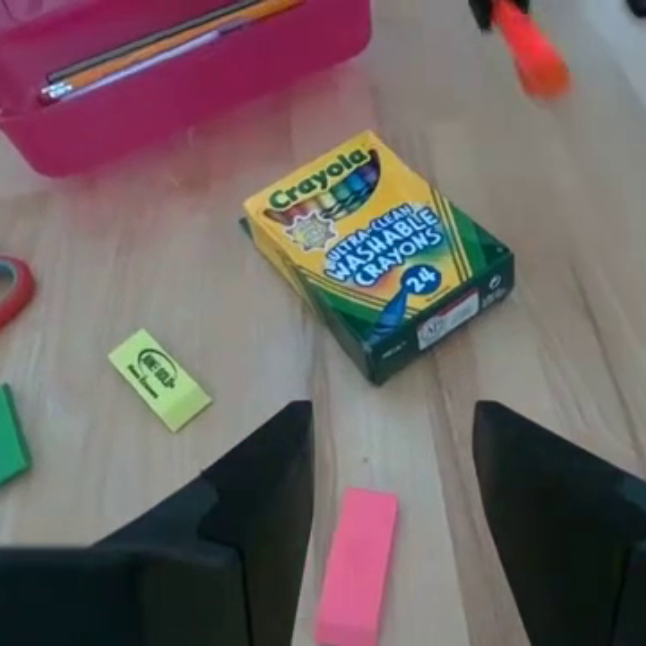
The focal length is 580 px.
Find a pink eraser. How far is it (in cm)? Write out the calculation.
Location: (345, 619)
Edge pixels: (327, 564), (387, 574)
Size in pixels = √((387 - 327)² + (574 - 564)²) = 61 px
Physical size ≈ 2.0 cm
Depth = focal length · physical size / size in pixels = 580 · 2.0 / 61 = 19.0 cm
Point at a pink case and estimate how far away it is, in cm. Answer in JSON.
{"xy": [70, 135], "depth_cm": 29.0}
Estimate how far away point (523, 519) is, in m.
0.084
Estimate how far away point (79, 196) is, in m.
0.320
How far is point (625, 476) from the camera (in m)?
0.074
